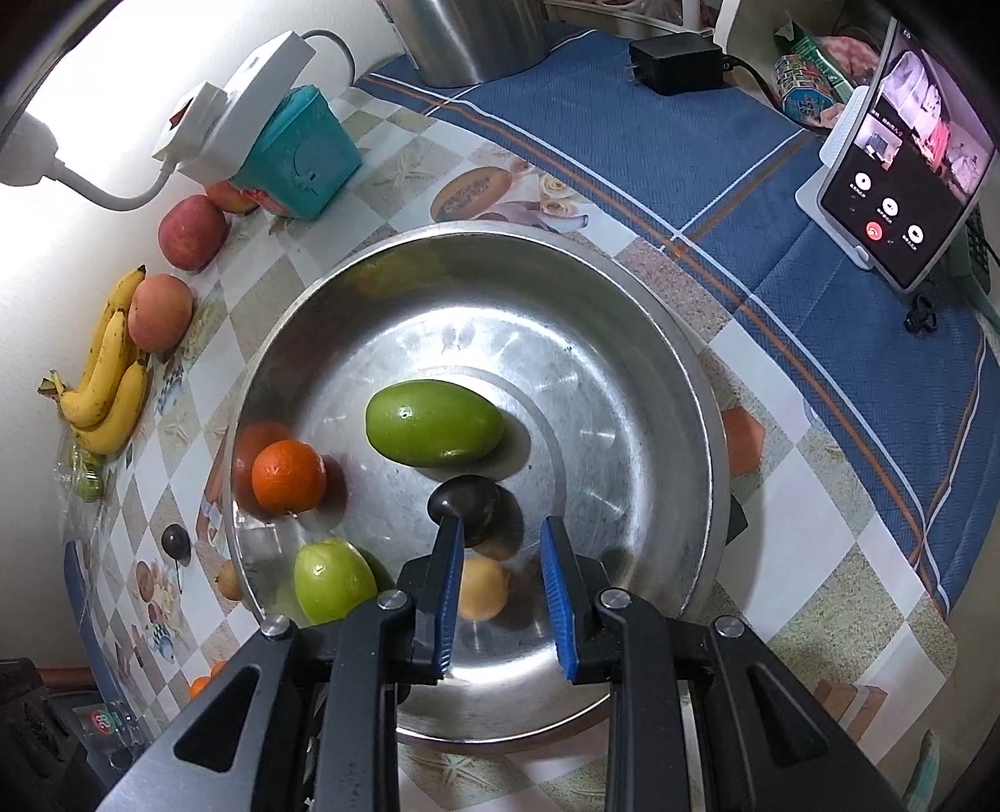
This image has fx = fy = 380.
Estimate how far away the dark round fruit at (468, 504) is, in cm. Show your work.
Physical span ≈ 2.5 cm
Endpoints: (441, 484), (492, 523)
Span in the image = √((492 - 441)² + (523 - 484)²) = 64 px
Depth = focal length × physical span / span in the image = 380 × 2.5 / 64 = 14.8 cm
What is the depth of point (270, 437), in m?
0.185
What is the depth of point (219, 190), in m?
0.222
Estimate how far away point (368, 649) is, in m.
0.061
